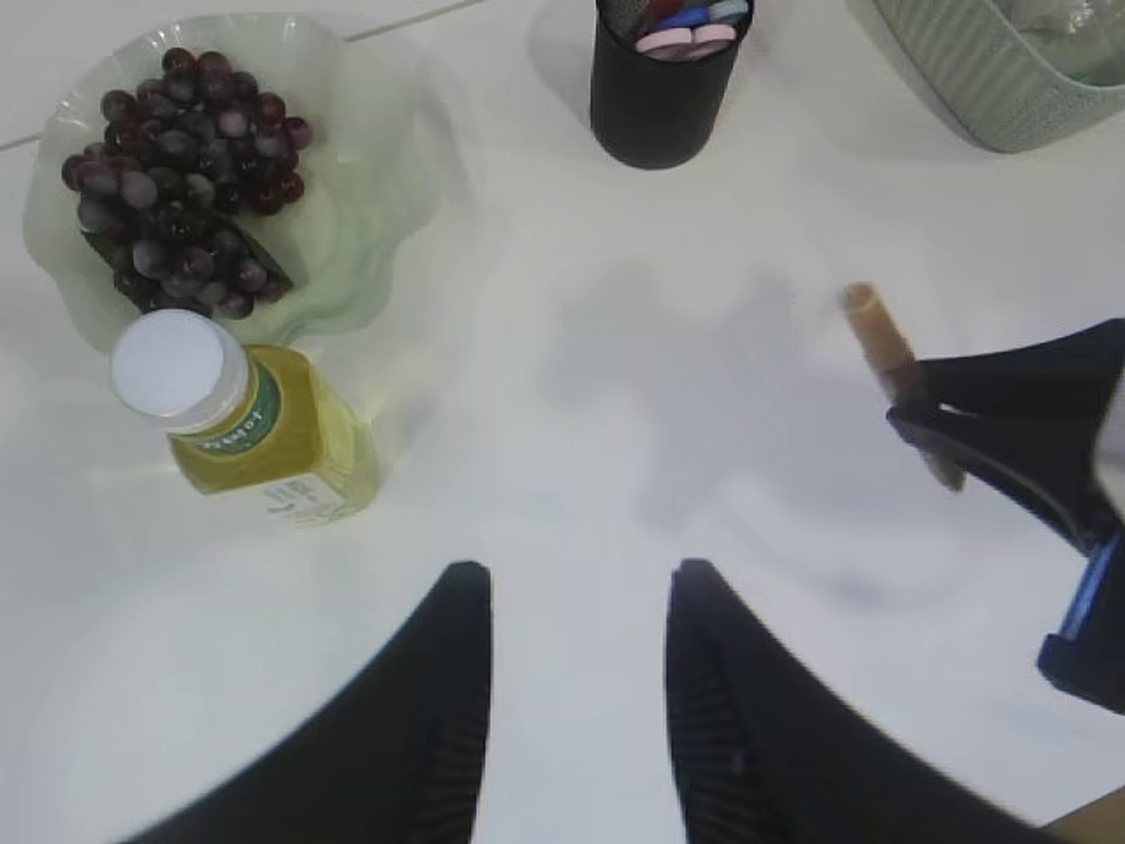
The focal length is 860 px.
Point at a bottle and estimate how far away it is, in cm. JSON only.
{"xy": [252, 421], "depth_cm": 32.6}
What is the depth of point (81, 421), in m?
0.492
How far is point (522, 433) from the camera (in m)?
0.494
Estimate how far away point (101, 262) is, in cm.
47.4
